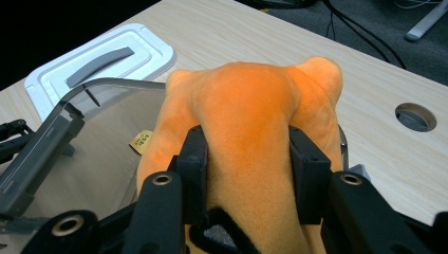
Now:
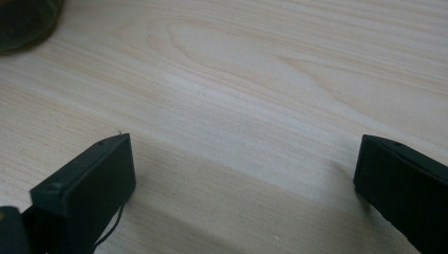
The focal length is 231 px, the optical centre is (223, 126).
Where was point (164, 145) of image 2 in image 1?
out of view
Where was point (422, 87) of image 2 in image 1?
out of view
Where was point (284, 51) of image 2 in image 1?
out of view
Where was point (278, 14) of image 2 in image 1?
out of view
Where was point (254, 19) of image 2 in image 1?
out of view
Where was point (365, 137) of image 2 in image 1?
on the gripper
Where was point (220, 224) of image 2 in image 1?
out of view
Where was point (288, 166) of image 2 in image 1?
out of view
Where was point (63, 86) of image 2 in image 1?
out of view
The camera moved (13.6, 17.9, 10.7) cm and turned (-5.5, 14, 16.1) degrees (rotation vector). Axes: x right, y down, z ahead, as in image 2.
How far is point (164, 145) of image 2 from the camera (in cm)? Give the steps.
In image 1: out of view, so can't triangulate
Depth ~ 10.6 cm
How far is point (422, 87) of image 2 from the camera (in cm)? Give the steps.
In image 1: out of view, so can't triangulate
Depth ~ 12.1 cm
